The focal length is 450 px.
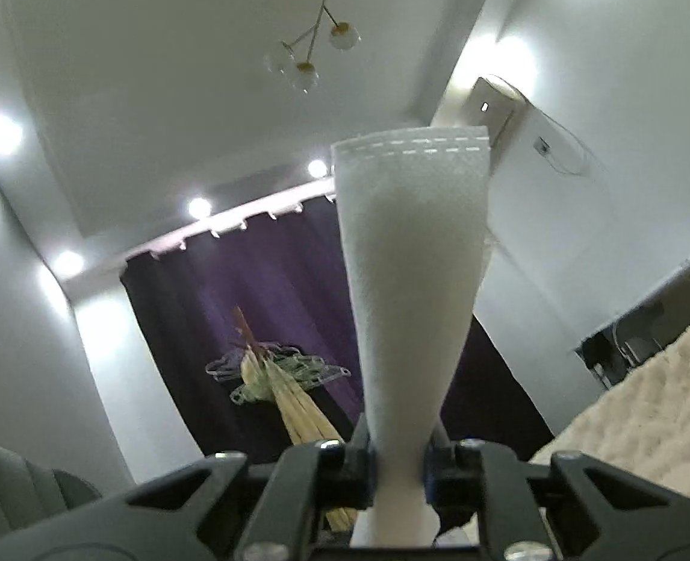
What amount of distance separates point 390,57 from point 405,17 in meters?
0.29

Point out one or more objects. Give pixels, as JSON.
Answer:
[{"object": "shopping bag", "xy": [412, 262]}]

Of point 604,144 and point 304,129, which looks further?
point 304,129

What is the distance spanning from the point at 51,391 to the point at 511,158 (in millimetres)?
3114

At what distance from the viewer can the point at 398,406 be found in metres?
0.10

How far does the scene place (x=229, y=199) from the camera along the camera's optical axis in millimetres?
2845

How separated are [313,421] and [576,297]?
6.586 ft

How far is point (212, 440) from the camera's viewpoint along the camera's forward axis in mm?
2314

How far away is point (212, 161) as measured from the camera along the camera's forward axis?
2.51m

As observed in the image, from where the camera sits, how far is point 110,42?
1570mm

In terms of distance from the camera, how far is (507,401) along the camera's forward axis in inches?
97.72

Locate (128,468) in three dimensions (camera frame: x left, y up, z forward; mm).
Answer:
(1367, -1099, 2352)

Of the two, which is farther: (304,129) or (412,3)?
(304,129)

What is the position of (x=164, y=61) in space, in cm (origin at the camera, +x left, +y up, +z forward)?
(86.8, 103.2, 180.3)

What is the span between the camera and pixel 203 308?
275.8 centimetres

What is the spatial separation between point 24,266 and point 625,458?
2825 mm

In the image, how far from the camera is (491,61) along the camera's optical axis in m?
2.65
